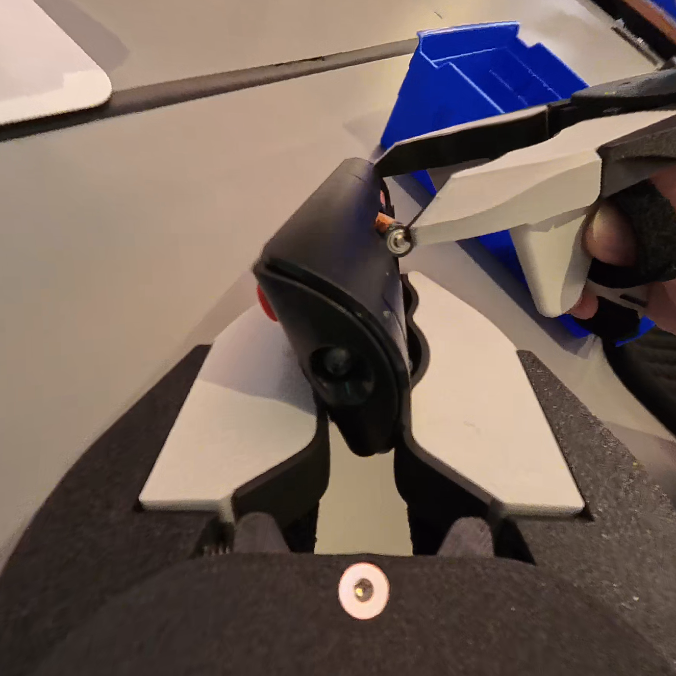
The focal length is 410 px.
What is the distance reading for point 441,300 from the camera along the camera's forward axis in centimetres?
11.0

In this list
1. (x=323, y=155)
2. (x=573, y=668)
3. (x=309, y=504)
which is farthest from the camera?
(x=323, y=155)

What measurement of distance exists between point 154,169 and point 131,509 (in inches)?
10.56

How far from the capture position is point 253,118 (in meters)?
0.335

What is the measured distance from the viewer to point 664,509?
0.203ft

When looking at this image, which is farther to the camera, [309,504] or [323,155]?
[323,155]

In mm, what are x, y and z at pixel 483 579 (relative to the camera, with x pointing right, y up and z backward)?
(18, -29, -52)

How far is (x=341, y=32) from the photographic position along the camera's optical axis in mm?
458

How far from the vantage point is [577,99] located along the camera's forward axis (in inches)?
6.35

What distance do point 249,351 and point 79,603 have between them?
0.163 feet

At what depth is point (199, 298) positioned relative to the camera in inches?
9.73

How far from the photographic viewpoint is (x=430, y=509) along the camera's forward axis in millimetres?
76

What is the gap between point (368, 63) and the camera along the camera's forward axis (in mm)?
447

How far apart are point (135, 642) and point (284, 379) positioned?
0.046 meters

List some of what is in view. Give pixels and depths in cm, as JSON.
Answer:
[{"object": "grey table", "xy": [91, 236], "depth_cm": 24.0}]

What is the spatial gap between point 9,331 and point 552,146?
9.55 inches

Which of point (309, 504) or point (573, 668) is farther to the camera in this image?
point (309, 504)

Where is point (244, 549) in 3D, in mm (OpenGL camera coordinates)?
(-12, -28, -60)
